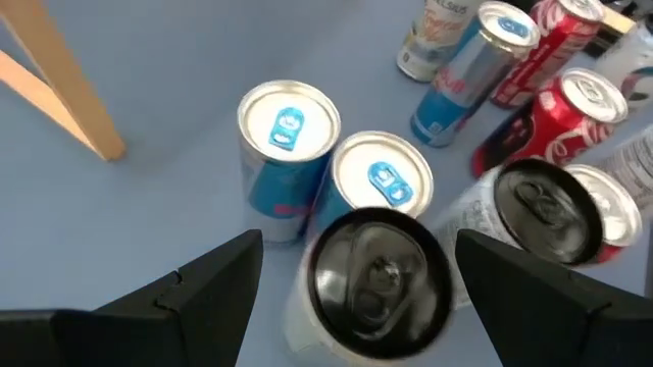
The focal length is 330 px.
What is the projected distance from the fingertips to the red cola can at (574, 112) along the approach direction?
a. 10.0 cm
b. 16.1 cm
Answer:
b.
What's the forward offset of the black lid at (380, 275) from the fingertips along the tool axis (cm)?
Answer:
0.7 cm
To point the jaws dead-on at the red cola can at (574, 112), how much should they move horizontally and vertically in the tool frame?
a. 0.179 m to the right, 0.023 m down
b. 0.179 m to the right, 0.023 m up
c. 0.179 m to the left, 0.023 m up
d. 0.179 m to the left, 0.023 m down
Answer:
b.
